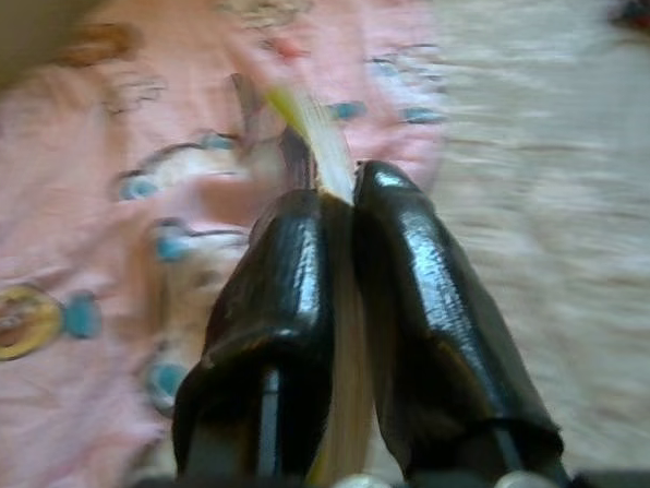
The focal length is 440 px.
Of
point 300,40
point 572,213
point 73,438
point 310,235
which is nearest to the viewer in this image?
point 310,235

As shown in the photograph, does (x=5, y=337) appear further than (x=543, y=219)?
No

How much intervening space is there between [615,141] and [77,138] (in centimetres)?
71.1

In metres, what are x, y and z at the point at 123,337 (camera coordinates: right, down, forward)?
(-0.180, 0.084, 0.385)

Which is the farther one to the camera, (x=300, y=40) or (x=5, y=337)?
(x=300, y=40)

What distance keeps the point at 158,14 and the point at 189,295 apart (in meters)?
0.688

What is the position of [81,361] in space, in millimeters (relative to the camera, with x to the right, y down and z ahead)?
(-210, 101, 371)

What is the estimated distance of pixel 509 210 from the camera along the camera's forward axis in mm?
488

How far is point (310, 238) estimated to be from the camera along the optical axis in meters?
0.068

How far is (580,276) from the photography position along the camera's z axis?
0.428m

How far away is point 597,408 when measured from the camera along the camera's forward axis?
348 millimetres

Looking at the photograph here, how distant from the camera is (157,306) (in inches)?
15.60

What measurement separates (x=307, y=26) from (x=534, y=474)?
2.677 feet

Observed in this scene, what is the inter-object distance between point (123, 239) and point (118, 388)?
0.139m

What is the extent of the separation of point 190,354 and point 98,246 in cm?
15.1

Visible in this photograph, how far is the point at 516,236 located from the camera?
46.4 cm

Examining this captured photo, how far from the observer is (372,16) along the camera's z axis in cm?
76.7

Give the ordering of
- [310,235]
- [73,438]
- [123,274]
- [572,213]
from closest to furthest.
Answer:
[310,235] → [73,438] → [123,274] → [572,213]

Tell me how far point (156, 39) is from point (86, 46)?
0.136 meters

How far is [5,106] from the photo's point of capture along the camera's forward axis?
66.7 cm

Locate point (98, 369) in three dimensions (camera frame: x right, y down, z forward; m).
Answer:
(-0.194, 0.107, 0.370)

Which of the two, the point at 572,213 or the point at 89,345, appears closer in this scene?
the point at 89,345

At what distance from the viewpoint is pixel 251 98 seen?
0.618m
